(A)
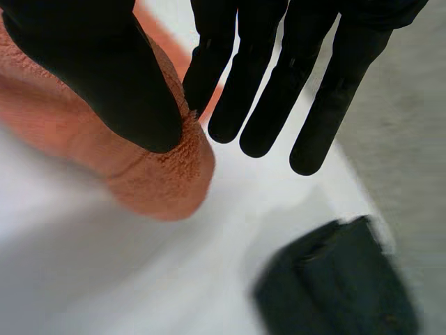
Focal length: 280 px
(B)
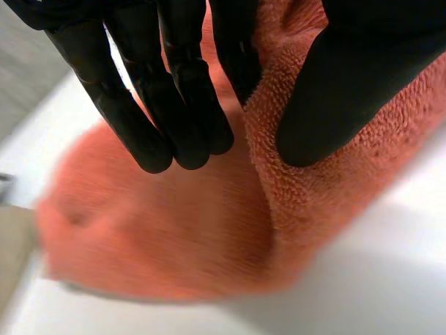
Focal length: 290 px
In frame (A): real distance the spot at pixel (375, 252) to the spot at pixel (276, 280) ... 17.5 cm
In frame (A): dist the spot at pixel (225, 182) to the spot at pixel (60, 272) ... 19.0 cm
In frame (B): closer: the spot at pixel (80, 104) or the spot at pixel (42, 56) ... the spot at pixel (80, 104)
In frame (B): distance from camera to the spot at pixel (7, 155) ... 45.7 cm
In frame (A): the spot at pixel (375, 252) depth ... 36.7 cm
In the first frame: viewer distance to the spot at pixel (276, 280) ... 28.0 cm
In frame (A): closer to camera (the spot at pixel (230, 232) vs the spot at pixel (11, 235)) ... the spot at pixel (11, 235)
